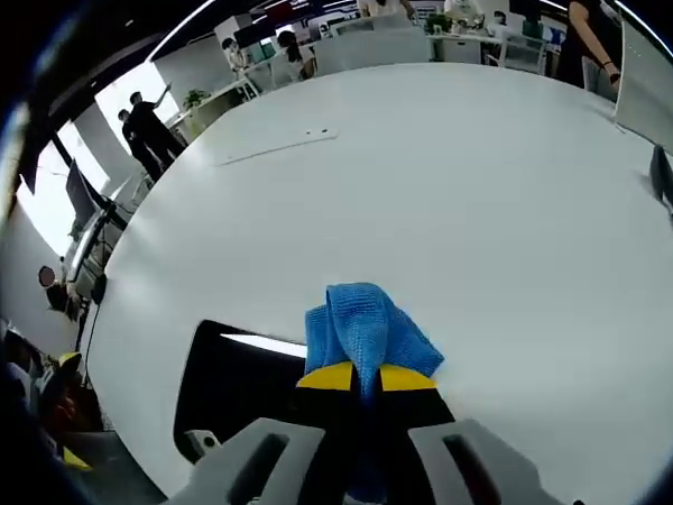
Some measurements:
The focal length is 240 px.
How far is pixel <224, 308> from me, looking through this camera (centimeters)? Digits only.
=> 23.0
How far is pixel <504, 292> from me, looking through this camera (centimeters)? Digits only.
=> 15.6
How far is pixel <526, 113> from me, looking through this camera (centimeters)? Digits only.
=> 30.0
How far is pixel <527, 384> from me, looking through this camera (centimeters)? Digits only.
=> 10.9
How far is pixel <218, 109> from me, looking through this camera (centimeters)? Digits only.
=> 313.5
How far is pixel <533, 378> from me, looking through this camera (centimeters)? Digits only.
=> 10.9
